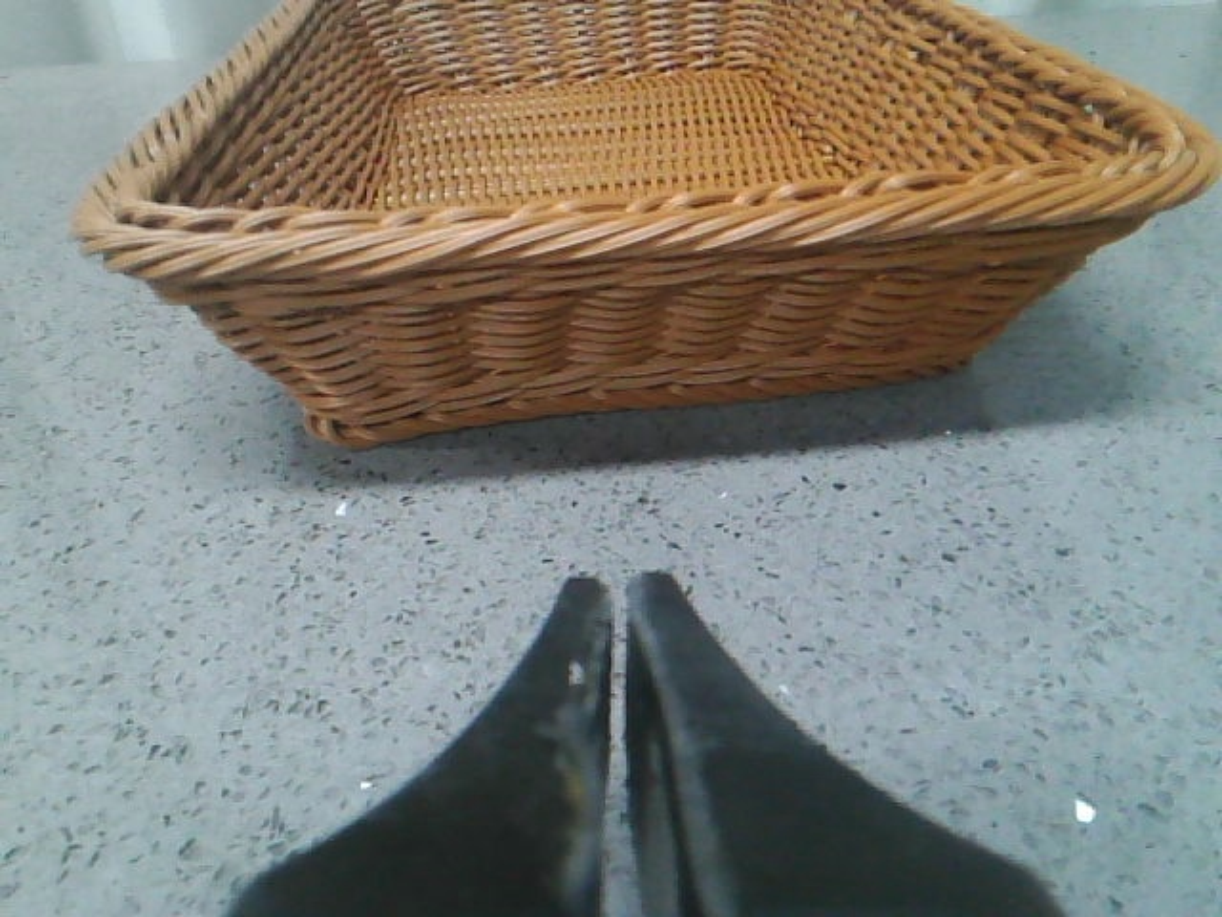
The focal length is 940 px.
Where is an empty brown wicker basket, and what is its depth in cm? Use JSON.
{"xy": [632, 287], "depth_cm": 19.3}
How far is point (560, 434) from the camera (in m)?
0.24
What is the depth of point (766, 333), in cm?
21.6
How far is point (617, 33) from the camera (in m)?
0.45
